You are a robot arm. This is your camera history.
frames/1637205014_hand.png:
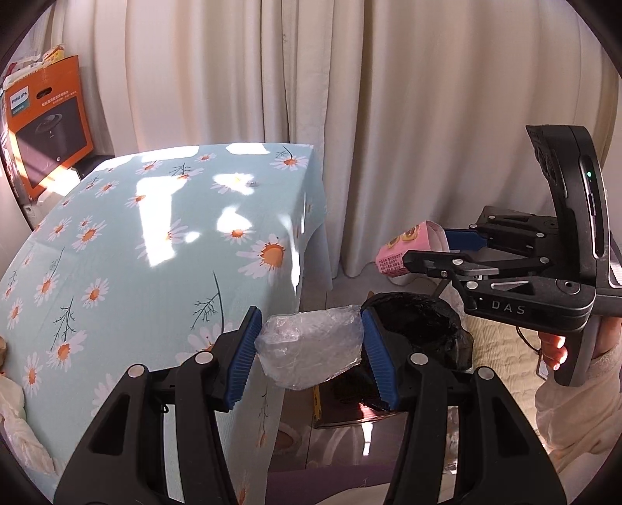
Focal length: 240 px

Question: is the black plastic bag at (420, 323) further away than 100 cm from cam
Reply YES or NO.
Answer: NO

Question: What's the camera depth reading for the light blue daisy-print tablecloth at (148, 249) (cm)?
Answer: 22.0 cm

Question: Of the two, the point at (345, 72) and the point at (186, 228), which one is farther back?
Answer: The point at (345, 72)

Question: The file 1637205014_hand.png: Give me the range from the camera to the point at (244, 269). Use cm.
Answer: 20.4 cm

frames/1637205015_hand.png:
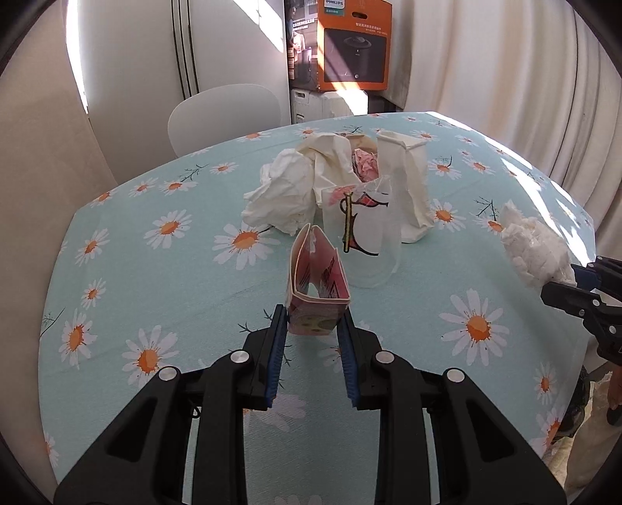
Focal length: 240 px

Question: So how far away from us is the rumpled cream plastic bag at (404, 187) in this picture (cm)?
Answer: 18.0 cm

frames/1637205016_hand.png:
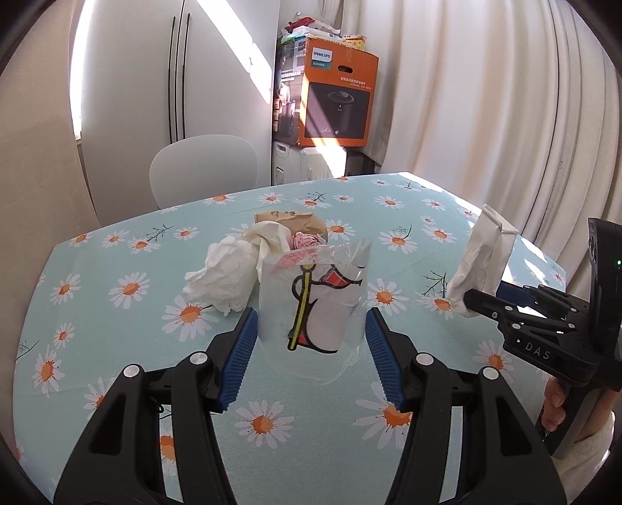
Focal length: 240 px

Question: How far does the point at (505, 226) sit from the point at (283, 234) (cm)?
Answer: 21.6 cm

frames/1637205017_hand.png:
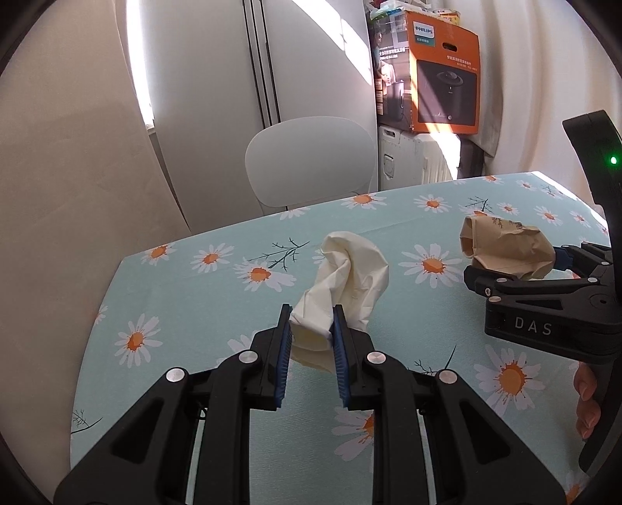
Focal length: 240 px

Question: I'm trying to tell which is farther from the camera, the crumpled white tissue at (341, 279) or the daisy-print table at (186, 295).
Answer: The daisy-print table

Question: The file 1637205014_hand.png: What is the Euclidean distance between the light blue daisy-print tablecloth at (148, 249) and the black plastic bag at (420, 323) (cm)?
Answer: 56.5 cm

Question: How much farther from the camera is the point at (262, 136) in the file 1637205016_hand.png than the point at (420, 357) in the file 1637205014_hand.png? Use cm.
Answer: 106.6 cm

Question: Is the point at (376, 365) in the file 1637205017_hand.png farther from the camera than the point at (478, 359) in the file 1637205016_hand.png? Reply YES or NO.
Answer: NO

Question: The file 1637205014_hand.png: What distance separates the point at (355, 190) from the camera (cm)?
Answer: 82.6 cm

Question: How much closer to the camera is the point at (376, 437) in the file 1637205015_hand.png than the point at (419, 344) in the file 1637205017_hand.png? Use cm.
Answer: 5.3 cm

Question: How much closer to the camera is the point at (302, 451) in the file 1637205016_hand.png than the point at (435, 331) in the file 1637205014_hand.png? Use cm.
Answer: 35.6 cm

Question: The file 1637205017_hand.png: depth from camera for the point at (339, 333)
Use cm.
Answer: 9.5 cm

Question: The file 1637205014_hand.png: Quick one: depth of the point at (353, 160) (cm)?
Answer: 75.5 cm

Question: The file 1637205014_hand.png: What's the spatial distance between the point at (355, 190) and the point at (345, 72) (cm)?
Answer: 41.8 cm

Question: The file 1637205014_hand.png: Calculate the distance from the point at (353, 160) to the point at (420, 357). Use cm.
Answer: 77.1 cm

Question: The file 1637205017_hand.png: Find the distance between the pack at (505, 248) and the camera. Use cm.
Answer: 14.1 cm

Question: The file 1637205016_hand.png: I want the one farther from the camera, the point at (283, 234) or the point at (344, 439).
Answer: The point at (283, 234)

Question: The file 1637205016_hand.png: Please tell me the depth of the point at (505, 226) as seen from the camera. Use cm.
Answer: 16.4 cm

